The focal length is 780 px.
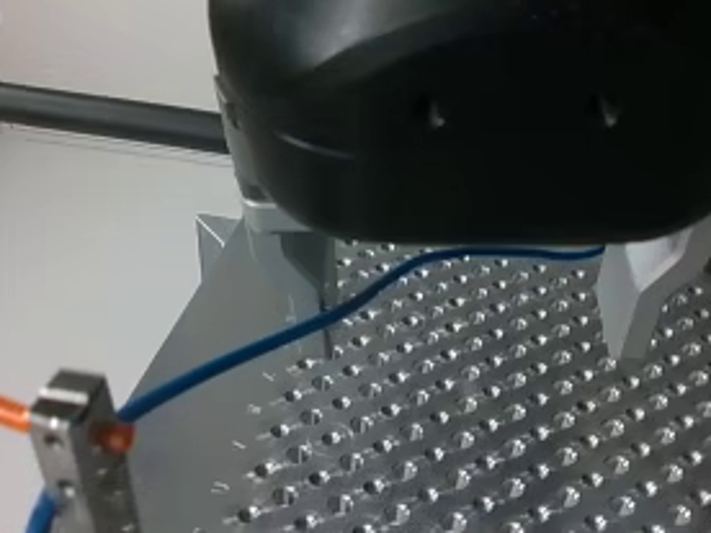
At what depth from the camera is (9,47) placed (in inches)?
72.12

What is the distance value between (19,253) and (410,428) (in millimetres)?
1483

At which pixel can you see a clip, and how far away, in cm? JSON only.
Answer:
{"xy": [73, 415], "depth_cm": 8.1}

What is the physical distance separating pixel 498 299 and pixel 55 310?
1276 millimetres

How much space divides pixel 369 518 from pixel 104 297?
1347 millimetres

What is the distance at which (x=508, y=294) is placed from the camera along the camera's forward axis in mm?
380

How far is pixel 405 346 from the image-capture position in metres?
0.35

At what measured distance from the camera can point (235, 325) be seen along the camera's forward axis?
1.164 ft

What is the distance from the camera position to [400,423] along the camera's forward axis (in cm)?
30.6

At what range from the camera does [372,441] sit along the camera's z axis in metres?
0.30

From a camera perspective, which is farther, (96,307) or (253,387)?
(96,307)

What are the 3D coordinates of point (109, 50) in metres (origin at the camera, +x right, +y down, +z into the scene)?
(-0.535, -0.472, 1.790)

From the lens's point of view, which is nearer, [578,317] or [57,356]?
[578,317]

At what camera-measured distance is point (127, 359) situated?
4.584 feet

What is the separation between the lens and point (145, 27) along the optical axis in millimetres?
1743

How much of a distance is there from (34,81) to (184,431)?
1767 mm

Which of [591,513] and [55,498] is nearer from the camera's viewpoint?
[55,498]

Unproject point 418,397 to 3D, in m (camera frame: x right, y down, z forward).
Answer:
(0.026, 0.055, 0.322)
